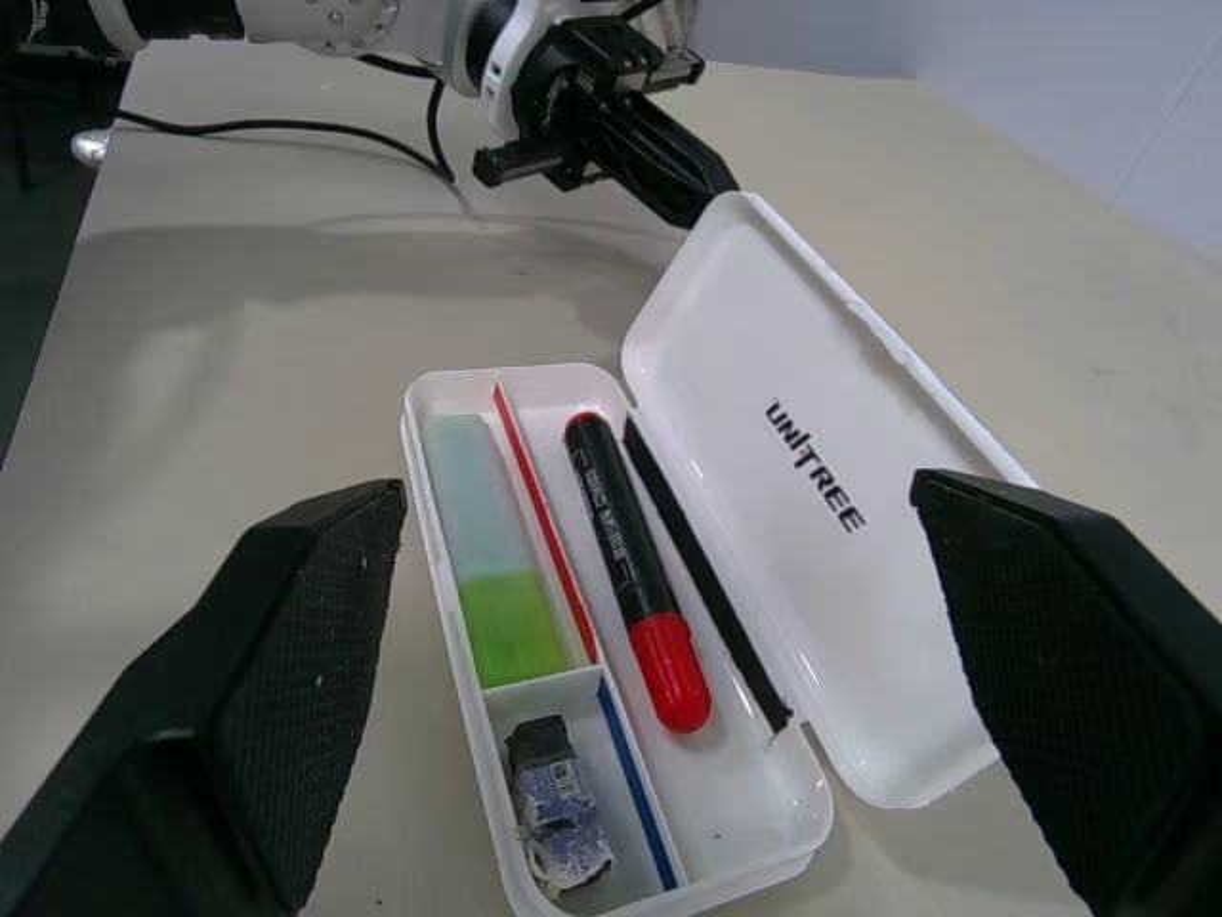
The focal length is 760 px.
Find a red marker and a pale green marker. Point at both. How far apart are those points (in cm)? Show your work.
Red marker: pixel (659, 635), depth ≈ 23.1 cm
Pale green marker: pixel (510, 625), depth ≈ 22.7 cm
Gap across the image ≈ 4.5 cm
Depth gap = 23.1 - 22.7 = 0.4 cm
Straight-line distance = sqrt(gap across the image^2 + depth gap^2) = sqrt(4.5^2 + 0.4^2) = 4.5 cm
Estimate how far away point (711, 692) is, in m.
0.235
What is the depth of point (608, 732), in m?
0.220
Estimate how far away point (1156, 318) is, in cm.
49.9
